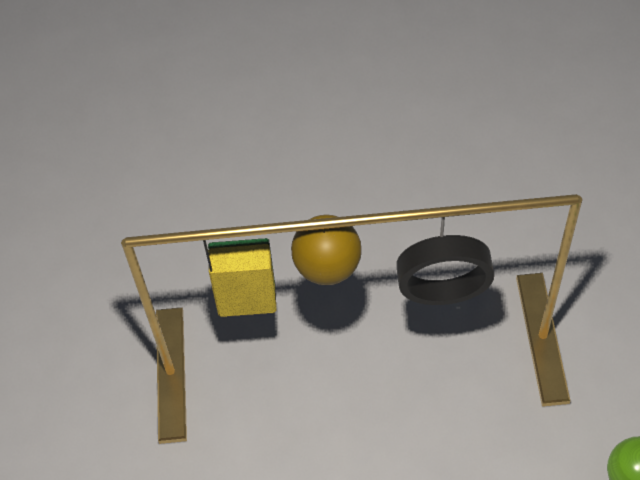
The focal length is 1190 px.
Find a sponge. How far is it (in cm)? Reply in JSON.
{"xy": [242, 277], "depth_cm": 114.8}
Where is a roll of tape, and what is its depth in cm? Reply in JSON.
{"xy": [445, 253], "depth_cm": 110.8}
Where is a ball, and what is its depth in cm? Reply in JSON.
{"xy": [326, 253], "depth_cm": 109.2}
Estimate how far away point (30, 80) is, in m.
1.554
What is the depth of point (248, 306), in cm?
119.7
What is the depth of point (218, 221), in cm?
142.5
